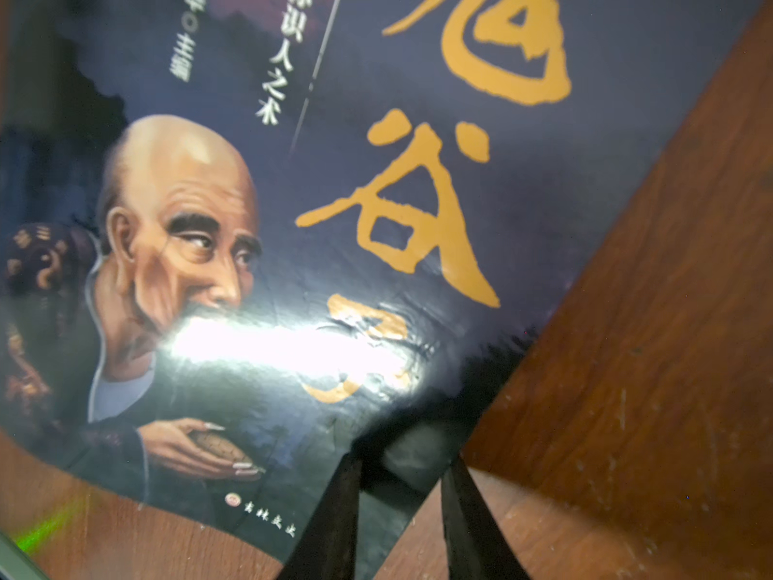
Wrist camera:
Query: Report the horizontal and vertical correction that brings the gripper in line with the bald old man at (x=187, y=232).
Result: 6.2 cm to the left and 6.1 cm up
Query: How far must I push the gripper forward so the fingertips line up with the bald old man at (x=187, y=232)?
Result: 2.3 cm
